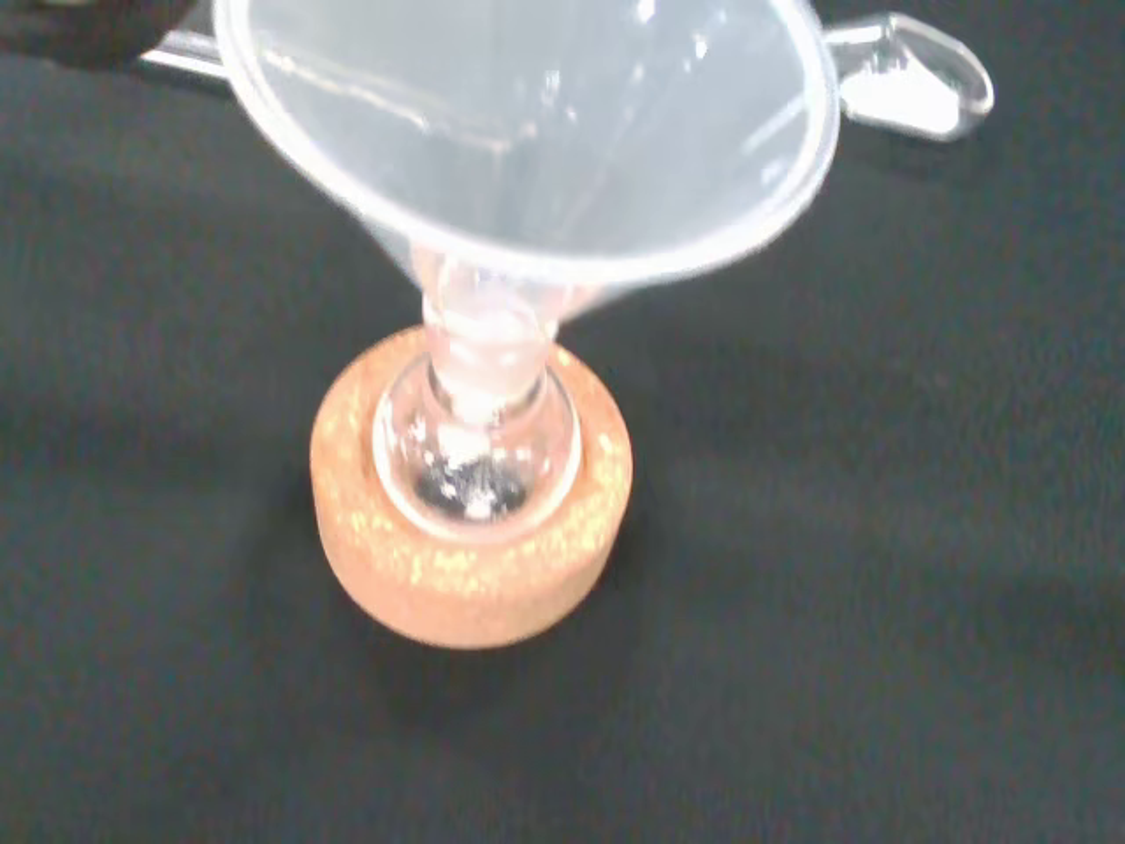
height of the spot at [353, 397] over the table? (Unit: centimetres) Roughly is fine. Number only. 3
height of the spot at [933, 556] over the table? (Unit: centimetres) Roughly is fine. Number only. 0
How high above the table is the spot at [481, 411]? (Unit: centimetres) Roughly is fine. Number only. 6
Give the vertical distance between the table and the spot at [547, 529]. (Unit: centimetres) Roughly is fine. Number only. 3
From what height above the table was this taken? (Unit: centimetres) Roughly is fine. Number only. 26
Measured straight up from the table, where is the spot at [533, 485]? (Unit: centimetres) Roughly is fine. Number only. 4
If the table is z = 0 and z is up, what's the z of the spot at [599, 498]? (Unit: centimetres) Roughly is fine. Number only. 3
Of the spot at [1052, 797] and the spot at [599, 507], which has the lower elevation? spot at [1052, 797]
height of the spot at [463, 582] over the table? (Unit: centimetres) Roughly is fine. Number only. 3
